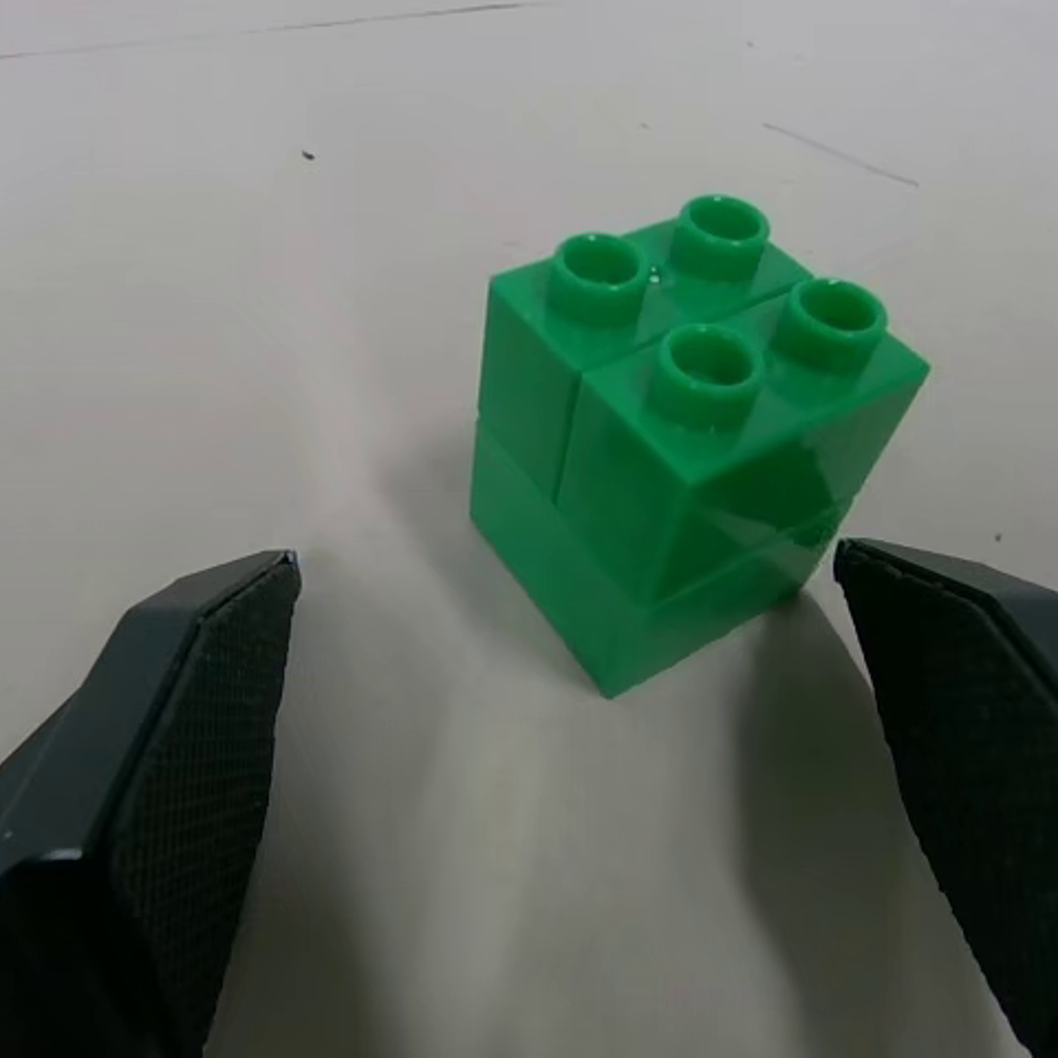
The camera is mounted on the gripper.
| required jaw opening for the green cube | 49 millimetres |
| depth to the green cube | 75 millimetres |
